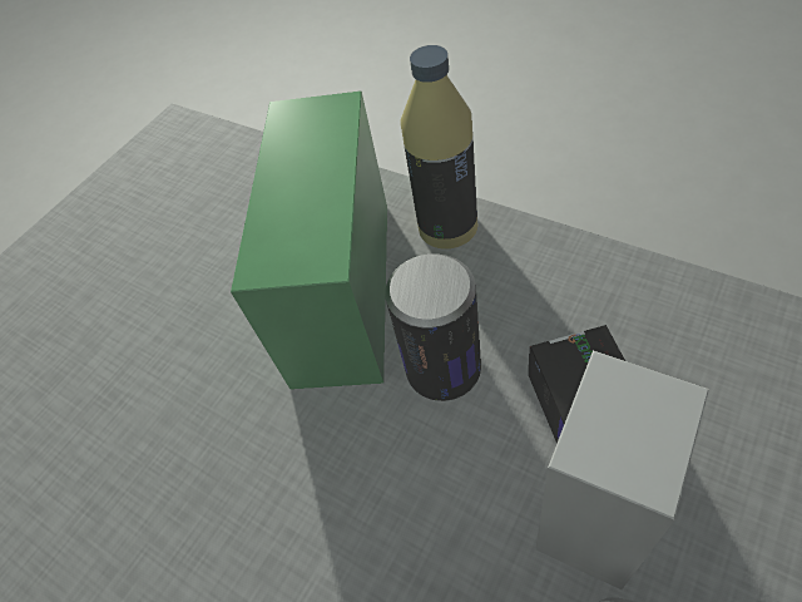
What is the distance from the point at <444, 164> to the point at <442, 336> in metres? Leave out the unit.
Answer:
0.170
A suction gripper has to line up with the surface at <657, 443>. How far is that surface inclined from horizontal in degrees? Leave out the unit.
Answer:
0
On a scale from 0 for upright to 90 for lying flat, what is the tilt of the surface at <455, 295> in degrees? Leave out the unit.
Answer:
90
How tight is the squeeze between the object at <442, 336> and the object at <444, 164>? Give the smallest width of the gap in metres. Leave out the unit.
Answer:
0.105
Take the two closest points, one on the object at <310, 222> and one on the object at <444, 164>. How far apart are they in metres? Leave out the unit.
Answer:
0.033
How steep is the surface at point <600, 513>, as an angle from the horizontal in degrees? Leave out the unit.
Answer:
90
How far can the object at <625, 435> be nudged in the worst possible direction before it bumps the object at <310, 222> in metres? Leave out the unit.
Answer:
0.166
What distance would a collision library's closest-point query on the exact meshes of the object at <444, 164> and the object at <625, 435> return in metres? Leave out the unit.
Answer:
0.238
